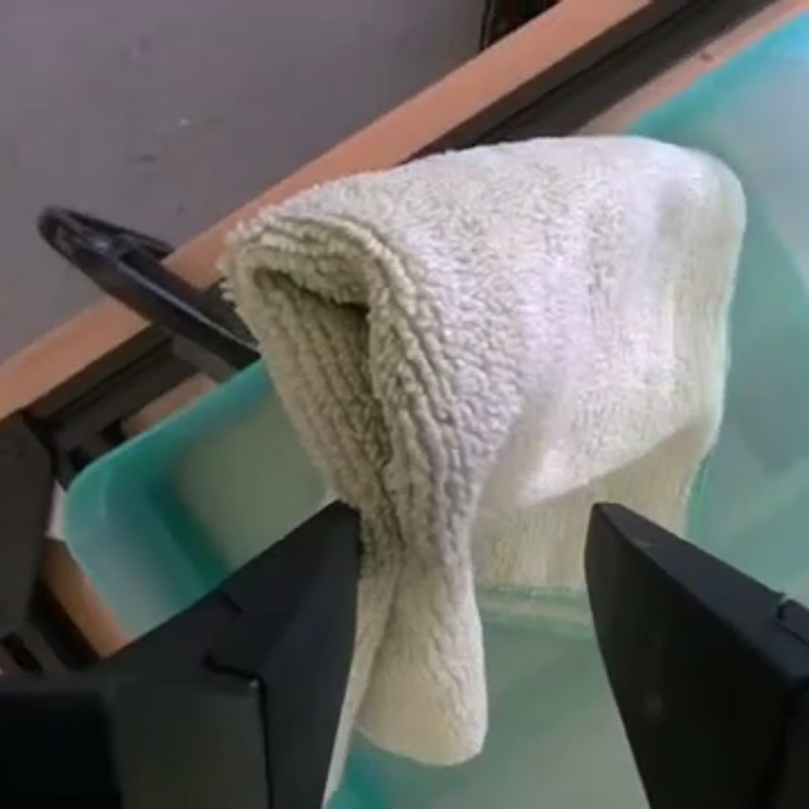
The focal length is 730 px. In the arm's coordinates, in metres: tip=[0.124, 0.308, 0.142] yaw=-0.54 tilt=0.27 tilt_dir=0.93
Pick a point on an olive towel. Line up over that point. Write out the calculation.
Olive towel: pixel (522, 383)
Spot straight below the gripper: (482, 538)
Gap right in the picture ≈ 0.007 m
Gap up in the picture ≈ 0.023 m
Picture right, in the arm's axes = (cos(yaw), sin(yaw)) = (cos(-0.54), sin(-0.54)) = (0.858, -0.514)
Picture up, in the arm's axes = (-sin(yaw), cos(yaw)) = (0.514, 0.858)
Move = gap right · picture right + gap up · picture up = 0.007 · (0.858, -0.514) + 0.023 · (0.514, 0.858) = (0.018, 0.016) m
Goal = tip + move = (0.124, 0.308) + (0.018, 0.016) = (0.142, 0.324) m
Length of the move = √(0.018² + 0.016²) = 0.024 m
Already lined up (within 0.02 m)? 0.024 ≥ 0.02, so no
